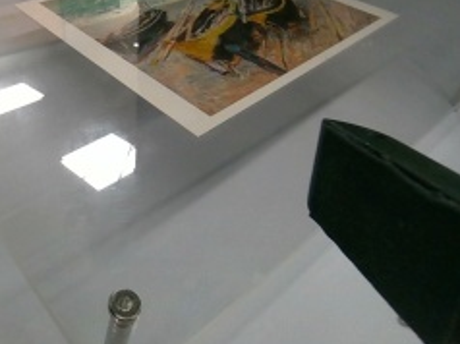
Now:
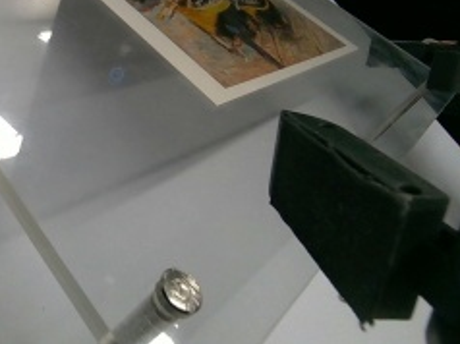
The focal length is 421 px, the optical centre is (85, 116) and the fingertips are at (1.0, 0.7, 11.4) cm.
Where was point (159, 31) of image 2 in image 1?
[150, 78]
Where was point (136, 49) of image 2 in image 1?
[126, 101]
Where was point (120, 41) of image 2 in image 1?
[112, 98]
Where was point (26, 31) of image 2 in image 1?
[32, 112]
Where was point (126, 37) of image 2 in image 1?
[118, 93]
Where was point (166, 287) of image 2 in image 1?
[115, 306]
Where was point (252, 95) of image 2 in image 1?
[241, 115]
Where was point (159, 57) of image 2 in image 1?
[146, 103]
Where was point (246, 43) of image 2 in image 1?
[245, 59]
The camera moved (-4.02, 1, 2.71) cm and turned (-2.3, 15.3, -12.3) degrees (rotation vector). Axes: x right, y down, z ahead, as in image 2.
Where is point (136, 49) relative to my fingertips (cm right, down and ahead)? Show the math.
Same point in image 1: (126, 101)
Lens distortion: small
With the camera's turn undone = (126, 101) rotated by (2.3, -15.3, 12.3) degrees = (18, 81)
Parallax in x = 18 - 136 = -118 px
Pixels from centre = 18 - 85 = -67 px
Depth = (focal length · move right - pixels from centre · move ahead) / parallax = (421 · (-4.02) - (-67) · 2.71) / (-118) = (-1692.42 - (-181.57)) / (-118) = -1510.85 / (-118) = 12.8 cm
Right of the camera = (x - centre x) · depth / focal length = (136 - 85) · 12.8 / 421 = 1.6 cm
Down from the camera = (y - centre y) · depth / focal length = (49 - 116) · 12.8 / 421 = -2.0 cm
From the fingertips = (right, down, depth) - fingertips = (1.6, -2.0, 12.8) - (1.0, 0.7, 11.4) = (0.6, -2.7, 1.4) cm
Is that point where the fingertips would close? no
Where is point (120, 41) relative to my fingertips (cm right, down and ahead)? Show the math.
Same point in image 1: (112, 98)
Lens distortion: small
With the camera's turn undone = (112, 98) rotated by (2.3, -15.3, 12.3) degrees = (4, 75)
Parallax in x = 4 - 120 = -116 px
Pixels from centre = 4 - 85 = -81 px
Depth = (focal length · move right - pixels from centre · move ahead) / parallax = (421 · (-4.02) - (-81) · 2.71) / (-116) = (-1692.42 - (-219.51)) / (-116) = -1472.91 / (-116) = 12.7 cm
Right of the camera = (x - centre x) · depth / focal length = (120 - 85) · 12.7 / 421 = 1.1 cm
Down from the camera = (y - centre y) · depth / focal length = (41 - 116) · 12.7 / 421 = -2.3 cm
From the fingertips = (right, down, depth) - fingertips = (1.1, -2.3, 12.7) - (1.0, 0.7, 11.4) = (0.1, -3.0, 1.3) cm
Is that point where the fingertips would close? no
